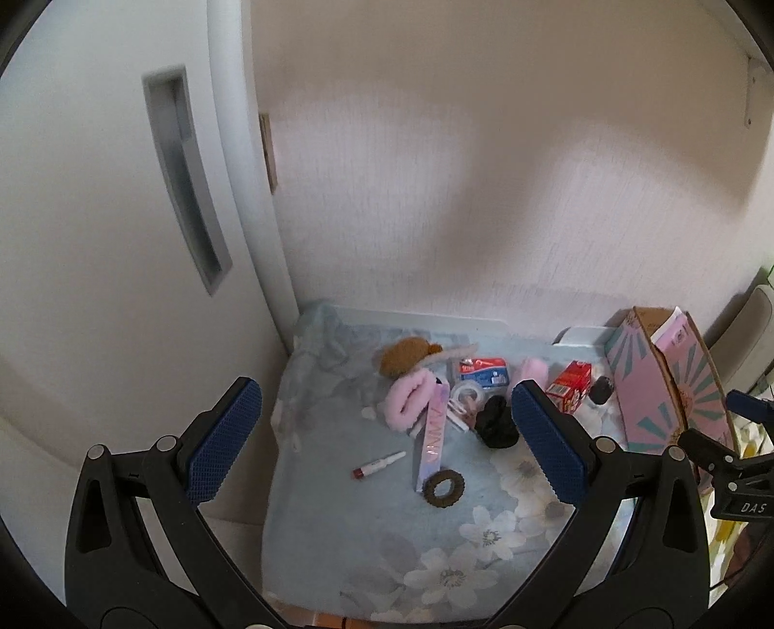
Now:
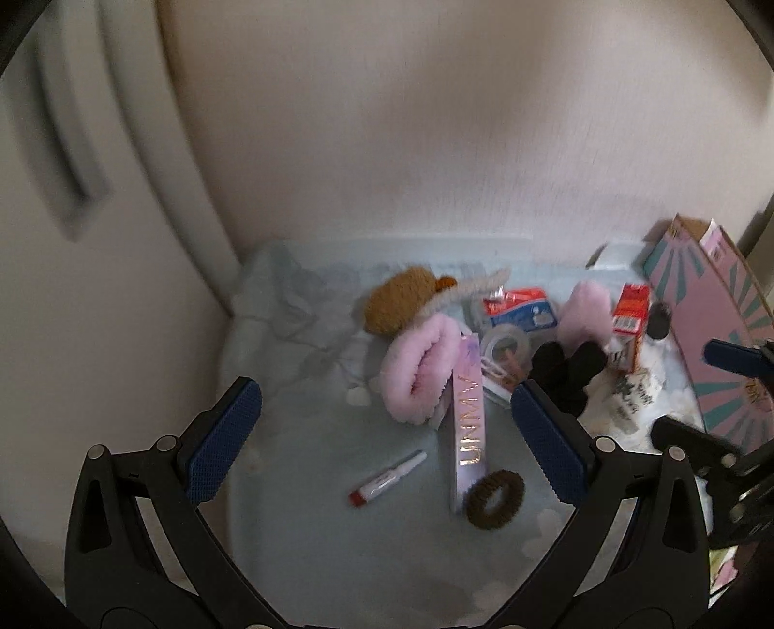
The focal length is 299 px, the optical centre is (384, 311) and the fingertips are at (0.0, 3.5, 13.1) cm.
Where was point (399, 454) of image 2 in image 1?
[388, 450]
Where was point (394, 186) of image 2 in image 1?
[410, 280]
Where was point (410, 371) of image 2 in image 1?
[402, 400]
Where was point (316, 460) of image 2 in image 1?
[336, 447]
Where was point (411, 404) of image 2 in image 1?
[399, 420]
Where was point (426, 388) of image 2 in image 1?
[410, 412]
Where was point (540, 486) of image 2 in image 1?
[477, 486]
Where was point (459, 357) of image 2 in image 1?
[433, 396]
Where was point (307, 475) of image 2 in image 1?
[329, 456]
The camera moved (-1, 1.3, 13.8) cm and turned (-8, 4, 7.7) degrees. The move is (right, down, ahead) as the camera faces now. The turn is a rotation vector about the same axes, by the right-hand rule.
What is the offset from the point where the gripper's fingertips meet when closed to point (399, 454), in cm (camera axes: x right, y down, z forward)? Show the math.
Same point in image 1: (388, 450)
Lens distortion: too large to triangulate
Estimated depth: about 18.7 cm
Right of the camera: about 1.0 cm
Down from the camera: about 9.8 cm
From the fingertips = (right, down, depth) - fingertips = (1.0, 9.8, 18.7) - (0.0, 3.5, 13.1) = (1.0, 6.3, 5.6) cm
Between the fingers? no
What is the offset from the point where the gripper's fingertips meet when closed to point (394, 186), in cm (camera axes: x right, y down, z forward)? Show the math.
Same point in image 1: (410, 280)
Lens distortion: too large to triangulate
Estimated depth: about 27.5 cm
Right of the camera: about 0.9 cm
Down from the camera: about -12.2 cm
From the fingertips = (right, down, depth) - fingertips = (0.9, -12.2, 27.5) - (0.0, 3.5, 13.1) = (0.9, -15.7, 14.4) cm
Between the fingers? no
